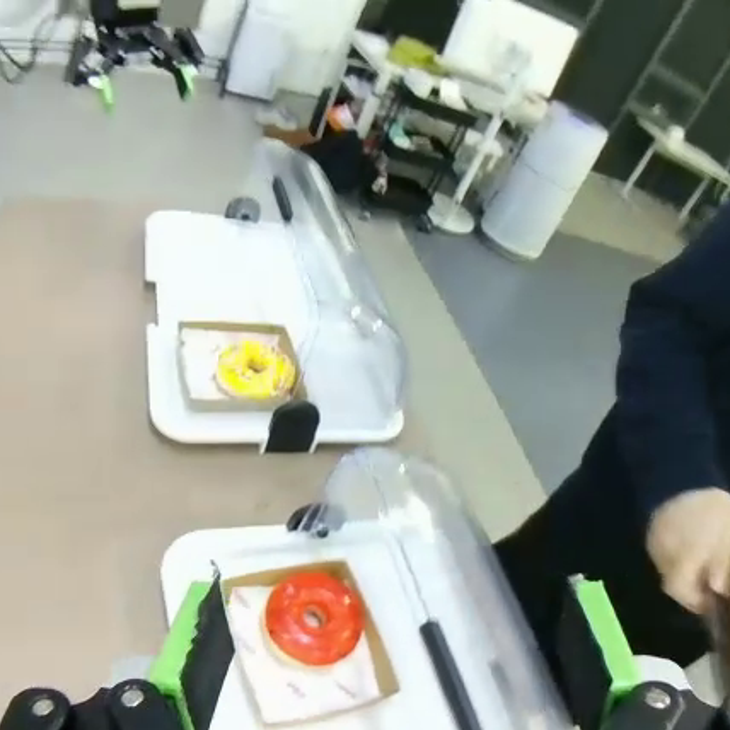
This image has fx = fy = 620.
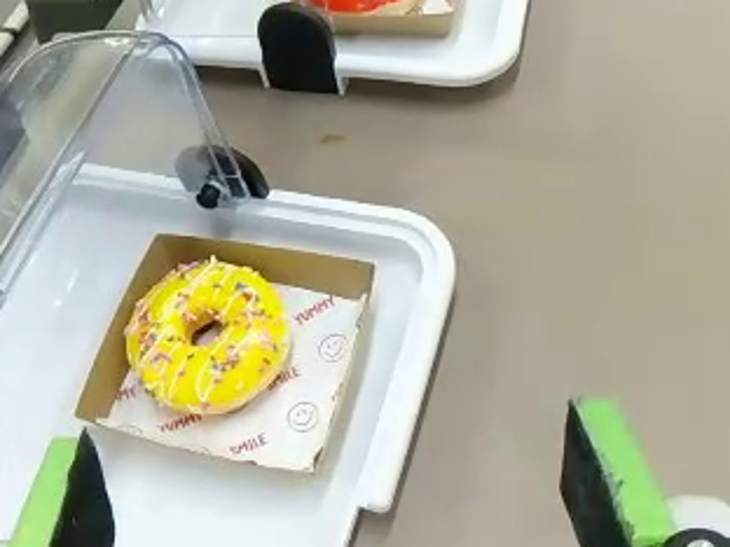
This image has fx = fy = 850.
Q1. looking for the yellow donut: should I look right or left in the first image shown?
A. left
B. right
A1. A.

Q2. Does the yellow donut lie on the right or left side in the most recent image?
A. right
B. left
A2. B.

